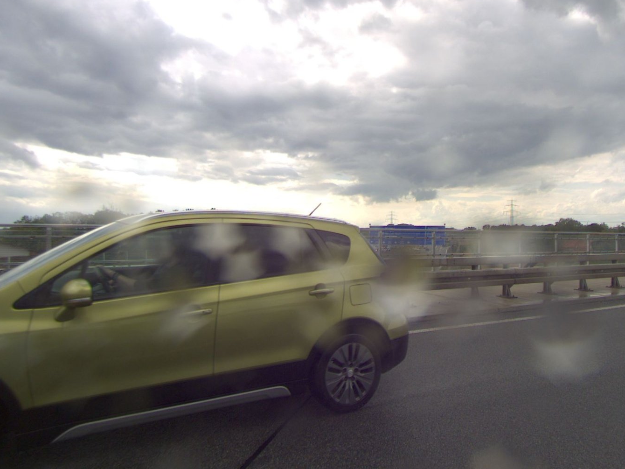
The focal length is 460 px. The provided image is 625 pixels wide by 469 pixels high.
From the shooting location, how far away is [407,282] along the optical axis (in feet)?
12.8

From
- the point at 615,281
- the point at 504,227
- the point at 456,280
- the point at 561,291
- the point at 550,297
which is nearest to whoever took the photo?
the point at 456,280

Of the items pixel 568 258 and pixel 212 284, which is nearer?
pixel 212 284

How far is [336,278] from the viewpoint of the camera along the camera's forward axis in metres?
3.68

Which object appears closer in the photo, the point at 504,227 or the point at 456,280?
the point at 456,280

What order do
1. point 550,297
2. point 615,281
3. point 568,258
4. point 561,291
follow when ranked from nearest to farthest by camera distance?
1. point 550,297
2. point 561,291
3. point 568,258
4. point 615,281

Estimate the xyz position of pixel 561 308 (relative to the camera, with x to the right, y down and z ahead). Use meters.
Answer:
(4.55, 1.29, 8.17)

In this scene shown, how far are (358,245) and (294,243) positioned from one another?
534 millimetres

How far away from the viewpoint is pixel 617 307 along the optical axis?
8214 millimetres

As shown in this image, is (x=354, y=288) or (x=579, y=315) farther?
(x=579, y=315)

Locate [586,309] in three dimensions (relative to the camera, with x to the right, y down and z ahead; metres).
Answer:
(4.99, 1.31, 8.12)

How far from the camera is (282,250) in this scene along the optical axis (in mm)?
3735

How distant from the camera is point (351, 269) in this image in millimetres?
3781

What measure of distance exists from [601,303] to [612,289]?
2.81 meters

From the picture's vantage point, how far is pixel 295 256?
4.74m

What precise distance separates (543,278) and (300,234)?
8191 mm

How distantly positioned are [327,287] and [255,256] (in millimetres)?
594

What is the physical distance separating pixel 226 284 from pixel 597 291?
9.30 meters

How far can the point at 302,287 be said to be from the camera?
11.4ft

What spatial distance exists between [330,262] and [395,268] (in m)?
0.57

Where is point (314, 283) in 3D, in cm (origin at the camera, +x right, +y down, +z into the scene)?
(2, 36, 357)

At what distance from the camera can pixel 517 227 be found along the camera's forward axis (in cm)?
1418

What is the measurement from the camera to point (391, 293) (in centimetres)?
380
